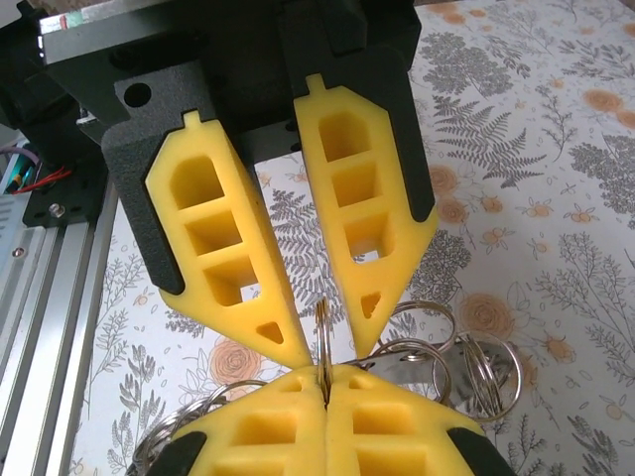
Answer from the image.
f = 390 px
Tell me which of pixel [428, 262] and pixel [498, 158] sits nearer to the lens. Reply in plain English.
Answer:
The nearer to the camera, of pixel [428, 262] and pixel [498, 158], is pixel [428, 262].
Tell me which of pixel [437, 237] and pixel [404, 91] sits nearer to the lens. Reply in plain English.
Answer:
The nearer to the camera, of pixel [437, 237] and pixel [404, 91], is pixel [404, 91].
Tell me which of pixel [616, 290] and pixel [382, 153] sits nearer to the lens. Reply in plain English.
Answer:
The nearer to the camera, of pixel [616, 290] and pixel [382, 153], is pixel [382, 153].
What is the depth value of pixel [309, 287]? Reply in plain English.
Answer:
Pixel [309, 287] has a depth from the camera of 32.4 cm.
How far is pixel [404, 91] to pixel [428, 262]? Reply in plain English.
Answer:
Between pixel [404, 91] and pixel [428, 262], the distance is 26.1 cm.
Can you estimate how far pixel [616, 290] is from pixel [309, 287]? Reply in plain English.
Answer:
The distance from pixel [309, 287] to pixel [616, 290] is 24.8 cm.
